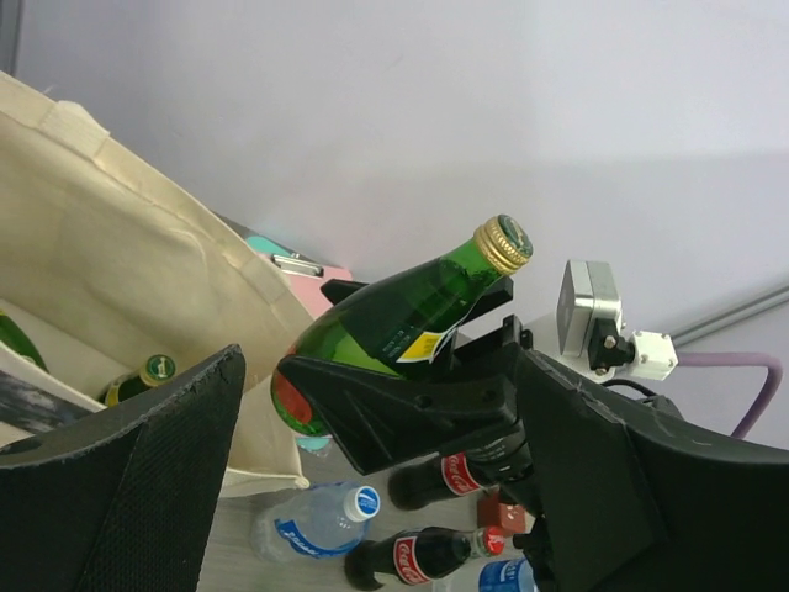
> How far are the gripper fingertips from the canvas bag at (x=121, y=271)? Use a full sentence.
The Euclidean distance from the gripper fingertips to the canvas bag is 41.8 cm.
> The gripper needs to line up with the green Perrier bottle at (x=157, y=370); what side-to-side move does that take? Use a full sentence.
The side-to-side move that centers the gripper on the green Perrier bottle at (x=157, y=370) is 20.4 cm to the left.
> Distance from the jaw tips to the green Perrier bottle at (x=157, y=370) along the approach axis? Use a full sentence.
The fingertips would draw level with the green Perrier bottle at (x=157, y=370) after a forward move of 14.1 cm.
